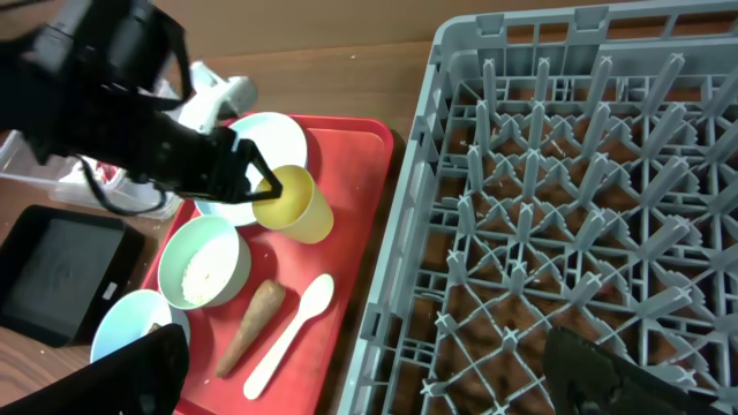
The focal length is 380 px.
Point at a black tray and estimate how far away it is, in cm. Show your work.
Location: (70, 251)
Opposite edges: (33, 338), (85, 214)
Size in the image = √((85 - 33)² + (338 - 214)²) = 134 px
Actual size ≈ 19.3 cm
Depth = focal length × actual size / size in the image = 380 × 19.3 / 134 = 54.7 cm
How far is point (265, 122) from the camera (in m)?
0.56
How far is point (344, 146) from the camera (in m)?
0.51
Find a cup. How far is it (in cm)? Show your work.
Location: (295, 214)
Opposite edges: (281, 232), (314, 182)
Size in the image = √((314 - 281)² + (232 - 182)²) = 60 px
Actual size ≈ 6.4 cm
Depth = focal length × actual size / size in the image = 380 × 6.4 / 60 = 40.5 cm
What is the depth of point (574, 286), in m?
0.35
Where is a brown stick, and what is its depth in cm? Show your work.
Location: (268, 299)
Opposite edges: (230, 370), (276, 281)
Size in the image = √((276 - 230)² + (370 - 281)²) = 100 px
Actual size ≈ 11.3 cm
Depth = focal length × actual size / size in the image = 380 × 11.3 / 100 = 42.9 cm
